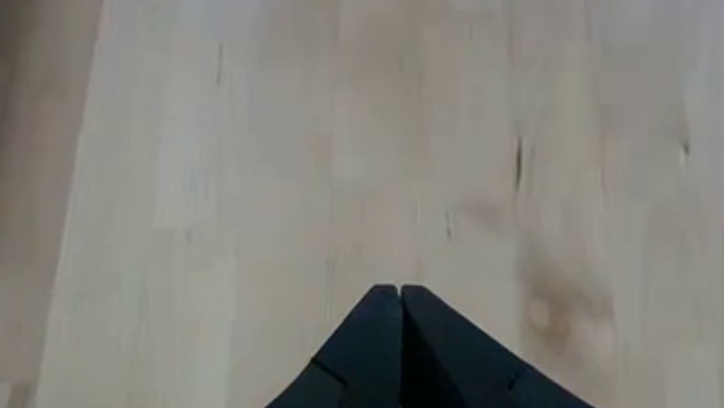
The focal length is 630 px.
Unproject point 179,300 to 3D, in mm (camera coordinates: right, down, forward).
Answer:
(-93, 49, 316)

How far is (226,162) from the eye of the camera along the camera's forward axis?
0.34 m

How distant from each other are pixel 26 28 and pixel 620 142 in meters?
0.34

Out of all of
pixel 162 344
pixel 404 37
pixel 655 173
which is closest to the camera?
pixel 162 344

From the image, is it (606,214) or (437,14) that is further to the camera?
(437,14)

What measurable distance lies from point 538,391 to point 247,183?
27.9 centimetres

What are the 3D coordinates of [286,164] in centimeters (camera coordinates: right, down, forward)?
(-4.1, -2.1, 33.7)

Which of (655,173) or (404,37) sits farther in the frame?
(404,37)

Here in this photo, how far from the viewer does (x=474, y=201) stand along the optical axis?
1.082 feet

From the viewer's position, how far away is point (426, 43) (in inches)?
14.08

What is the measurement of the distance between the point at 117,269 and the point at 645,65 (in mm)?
306

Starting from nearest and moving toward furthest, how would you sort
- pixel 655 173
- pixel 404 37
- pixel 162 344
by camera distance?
pixel 162 344
pixel 655 173
pixel 404 37

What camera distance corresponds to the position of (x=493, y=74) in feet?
1.15

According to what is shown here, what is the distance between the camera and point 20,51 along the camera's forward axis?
0.36 m

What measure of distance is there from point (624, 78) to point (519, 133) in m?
0.07

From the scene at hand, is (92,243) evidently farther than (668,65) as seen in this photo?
No

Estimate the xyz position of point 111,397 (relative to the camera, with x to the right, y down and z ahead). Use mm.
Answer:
(-123, 95, 302)

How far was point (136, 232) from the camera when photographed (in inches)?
12.86

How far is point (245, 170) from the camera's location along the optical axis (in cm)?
33.6

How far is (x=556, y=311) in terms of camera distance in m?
0.31

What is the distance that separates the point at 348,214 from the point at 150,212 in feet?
0.34

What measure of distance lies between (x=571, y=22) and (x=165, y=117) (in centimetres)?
23.5

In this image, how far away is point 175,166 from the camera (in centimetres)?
33.7
